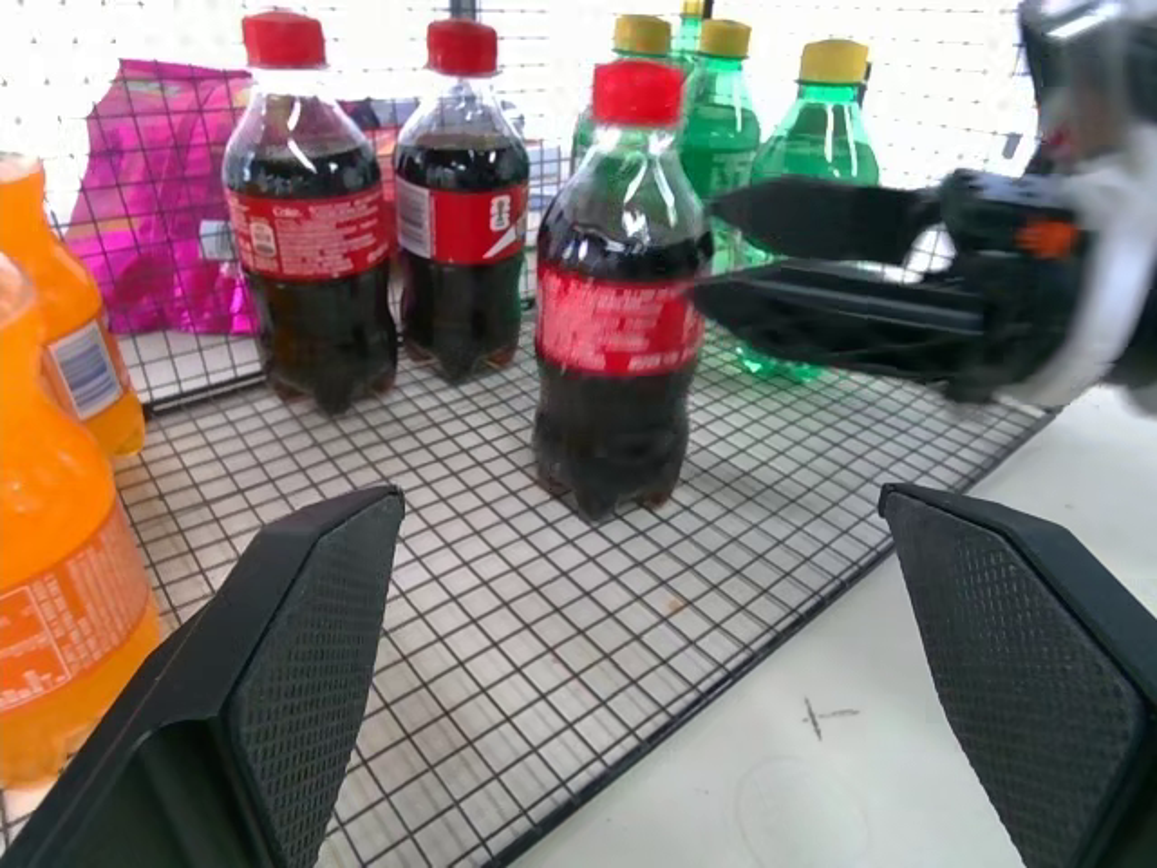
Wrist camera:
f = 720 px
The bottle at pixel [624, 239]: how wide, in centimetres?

About 5 cm

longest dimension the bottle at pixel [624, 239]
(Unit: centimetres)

About 15 cm

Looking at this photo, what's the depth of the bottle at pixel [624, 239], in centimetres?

About 22 cm

